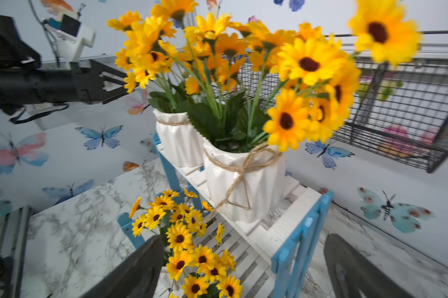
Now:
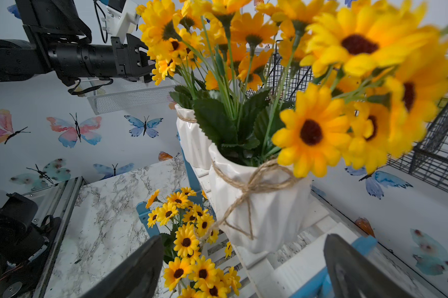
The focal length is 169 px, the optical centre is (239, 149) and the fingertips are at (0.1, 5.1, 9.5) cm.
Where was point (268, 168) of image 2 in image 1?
[257, 151]
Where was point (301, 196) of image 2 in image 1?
[281, 170]
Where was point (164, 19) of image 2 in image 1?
[152, 38]
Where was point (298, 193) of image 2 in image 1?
[279, 168]
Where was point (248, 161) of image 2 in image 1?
[236, 151]
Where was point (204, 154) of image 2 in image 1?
[189, 153]
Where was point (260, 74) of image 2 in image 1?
[236, 78]
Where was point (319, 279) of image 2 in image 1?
[300, 227]
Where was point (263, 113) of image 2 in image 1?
[243, 110]
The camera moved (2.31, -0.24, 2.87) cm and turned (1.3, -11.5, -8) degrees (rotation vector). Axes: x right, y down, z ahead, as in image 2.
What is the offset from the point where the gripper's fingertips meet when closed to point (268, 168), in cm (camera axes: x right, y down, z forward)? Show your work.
Match in image 1: (257, 151)
Lens distortion: small
Without the rotation = (257, 151) rotated by (-1.3, 11.5, 8) degrees = (292, 160)
Parallax in x = 292 - 268 = 24 px
Pixels from centre = 292 - 239 = 53 px
Depth = (focal length × move right - pixels from centre × move ahead) / parallax = (169 × 2.31 - 53 × 2.87) / 24 = (390.39 - 152.11) / 24 = 238.28 / 24 = 9.9 cm
Right of the camera = (x - centre x) × depth / focal length = (268 - 239) × 9.9 / 169 = 1.7 cm
Down from the camera = (y - centre y) × depth / focal length = (168 - 149) × 9.9 / 169 = 1.1 cm
Offset = (right, down, depth) - fingertips = (1.7, 1.1, 9.9) - (0.1, 5.1, 9.5) = (1.6, -4.0, 0.4) cm
If I closed now, would that point be between the fingertips? no
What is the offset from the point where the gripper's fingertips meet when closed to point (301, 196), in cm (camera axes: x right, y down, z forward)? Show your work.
Match in image 1: (281, 170)
Lens distortion: small
Without the rotation = (281, 170) rotated by (-1.3, 11.5, 8) degrees = (316, 184)
Parallax in x = 316 - 301 = 15 px
Pixels from centre = 316 - 239 = 77 px
Depth = (focal length × move right - pixels from centre × move ahead) / parallax = (169 × 2.31 - 77 × 2.87) / 15 = (390.39 - 220.99) / 15 = 169.4 / 15 = 11.3 cm
Right of the camera = (x - centre x) × depth / focal length = (301 - 239) × 11.3 / 169 = 4.1 cm
Down from the camera = (y - centre y) × depth / focal length = (196 - 149) × 11.3 / 169 = 3.1 cm
Offset = (right, down, depth) - fingertips = (4.1, 3.1, 11.3) - (0.1, 5.1, 9.5) = (4.0, -2.0, 1.8) cm
If I closed now, would that point be between the fingertips? no
